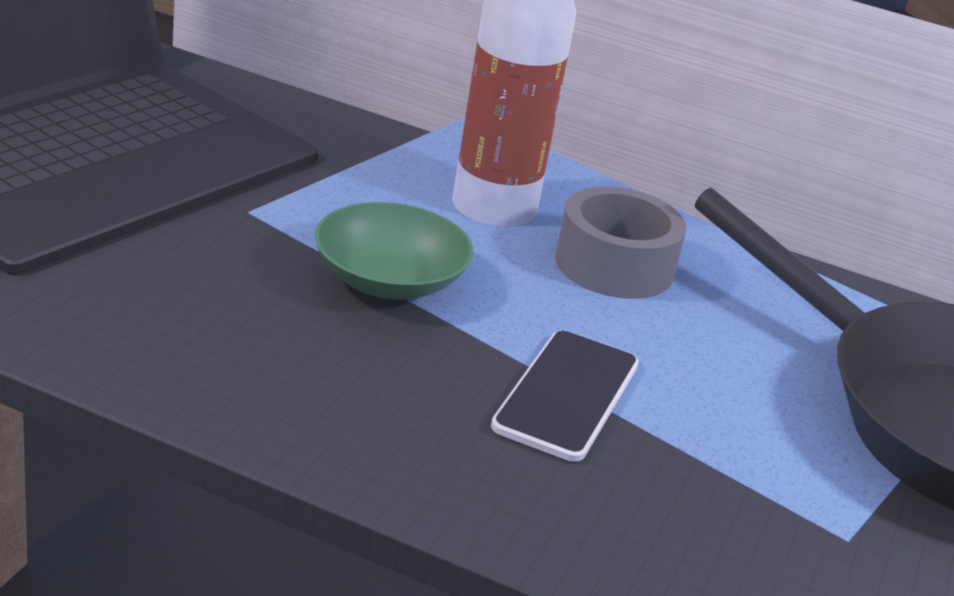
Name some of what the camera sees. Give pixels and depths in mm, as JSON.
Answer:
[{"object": "bowl", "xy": [393, 249], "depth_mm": 1150}, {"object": "phone", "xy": [566, 395], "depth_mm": 1010}]

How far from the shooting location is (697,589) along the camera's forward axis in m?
0.874

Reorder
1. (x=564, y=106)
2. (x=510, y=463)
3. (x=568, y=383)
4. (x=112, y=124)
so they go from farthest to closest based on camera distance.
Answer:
(x=564, y=106) > (x=112, y=124) > (x=568, y=383) > (x=510, y=463)

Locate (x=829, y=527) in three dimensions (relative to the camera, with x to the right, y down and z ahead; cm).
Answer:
(23.4, 15.2, 94.3)

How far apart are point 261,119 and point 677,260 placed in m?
0.407

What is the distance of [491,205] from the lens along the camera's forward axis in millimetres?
1210

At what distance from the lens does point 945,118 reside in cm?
151.1

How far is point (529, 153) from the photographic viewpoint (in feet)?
3.897

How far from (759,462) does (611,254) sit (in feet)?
0.731

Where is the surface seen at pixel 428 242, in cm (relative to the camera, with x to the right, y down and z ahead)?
(-4.0, -4.5, 115.0)

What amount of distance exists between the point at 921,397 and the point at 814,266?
196mm

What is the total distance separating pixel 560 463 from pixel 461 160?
35.2 centimetres

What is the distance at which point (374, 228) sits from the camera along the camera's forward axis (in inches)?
45.35

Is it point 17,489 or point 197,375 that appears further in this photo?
point 17,489

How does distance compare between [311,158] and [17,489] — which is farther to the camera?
[17,489]

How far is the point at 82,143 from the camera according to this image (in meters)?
1.208

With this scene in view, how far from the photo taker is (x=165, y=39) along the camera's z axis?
345.6cm

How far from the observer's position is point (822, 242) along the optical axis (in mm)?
1630
